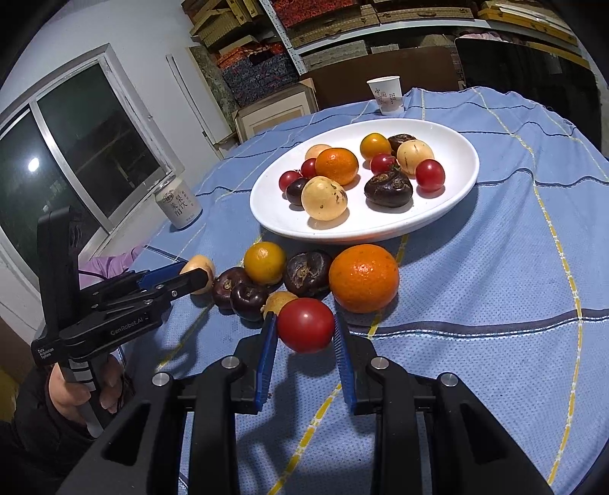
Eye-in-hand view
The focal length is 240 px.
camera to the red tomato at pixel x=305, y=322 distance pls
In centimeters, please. 10.9 cm
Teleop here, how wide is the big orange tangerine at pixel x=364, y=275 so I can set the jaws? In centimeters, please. 4.3 cm
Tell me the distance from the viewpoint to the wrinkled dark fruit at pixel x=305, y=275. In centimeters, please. 17.0 cm
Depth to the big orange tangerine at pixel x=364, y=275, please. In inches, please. 5.1 in
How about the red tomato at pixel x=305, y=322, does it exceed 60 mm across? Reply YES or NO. NO
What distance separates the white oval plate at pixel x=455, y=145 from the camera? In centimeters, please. 20.0 cm
